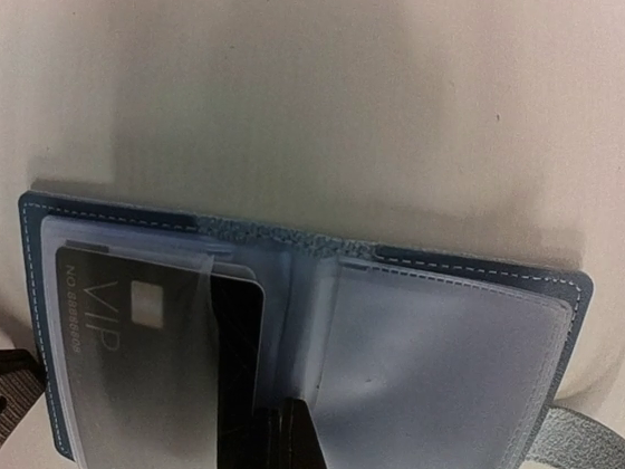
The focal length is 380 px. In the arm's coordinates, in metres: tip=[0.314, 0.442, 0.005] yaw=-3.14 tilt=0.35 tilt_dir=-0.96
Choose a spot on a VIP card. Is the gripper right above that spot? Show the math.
VIP card: pixel (136, 316)
Spot straight below the gripper: (275, 405)
Offset right in the image ≈ -0.031 m
Offset up in the image ≈ 0.031 m
Image right, in the arm's axes = (cos(yaw), sin(yaw)) = (cos(-3.14), sin(-3.14)) = (-1.000, -0.002)
Image up, in the arm's axes = (-sin(yaw), cos(yaw)) = (0.002, -1.000)
Move = offset right × image right + offset up × image up = -0.031 × (-1.000, -0.002) + 0.031 × (0.002, -1.000) = (0.031, -0.031) m
Target = tip + move = (0.314, 0.442) + (0.031, -0.031) = (0.345, 0.411) m
Length of the move = √(0.031² + (-0.031)²) = 0.044 m
Lined up (within 0.02 m)? 0.044 ≥ 0.02, so no
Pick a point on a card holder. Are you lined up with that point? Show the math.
Card holder: pixel (448, 340)
Spot straight below the gripper: (275, 405)
Offset right in the image ≈ 0.042 m
Offset up in the image ≈ 0.027 m
Image right, in the arm's axes = (cos(yaw), sin(yaw)) = (cos(-3.14), sin(-3.14)) = (-1.000, -0.002)
Image up, in the arm's axes = (-sin(yaw), cos(yaw)) = (0.002, -1.000)
Move = offset right × image right + offset up × image up = 0.042 × (-1.000, -0.002) + 0.027 × (0.002, -1.000) = (-0.042, -0.027) m
Target = tip + move = (0.314, 0.442) + (-0.042, -0.027) = (0.272, 0.415) m
Length of the move = √((-0.042)² + (-0.027)²) = 0.050 m
Lined up (within 0.02 m)? 0.050 ≥ 0.02, so no
